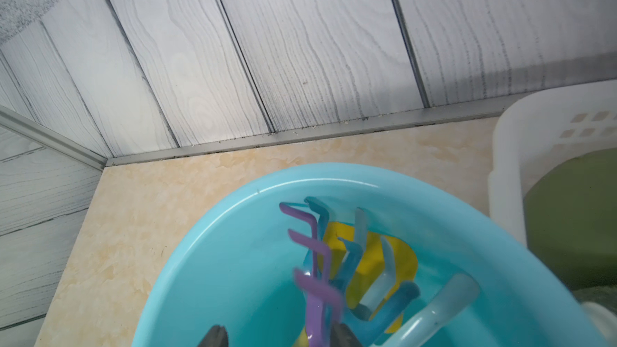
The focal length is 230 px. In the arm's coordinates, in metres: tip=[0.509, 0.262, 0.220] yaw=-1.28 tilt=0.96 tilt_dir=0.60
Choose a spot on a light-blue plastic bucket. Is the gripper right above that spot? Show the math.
Light-blue plastic bucket: at (521, 307)
Spot straight below the gripper: (351, 317)
Error right in the image ≈ 0.087 m
Error up in the image ≈ 0.008 m
Image right, in the arm's axes = (cos(yaw), sin(yaw)) = (cos(-1.28), sin(-1.28)) = (0.287, -0.958)
Image up, in the arm's axes = (-sin(yaw), cos(yaw)) = (0.958, 0.287)
Move = error right × image right + error up × image up = 0.087 × (0.287, -0.958) + 0.008 × (0.958, 0.287) = (0.033, -0.081) m
Target = tip + move = (0.509, 0.262) + (0.033, -0.081) = (0.542, 0.181) m
Distance to move = √(0.033² + (-0.081)²) = 0.087 m
Lined up (within 0.02 m)? 0.087 ≥ 0.02, so no
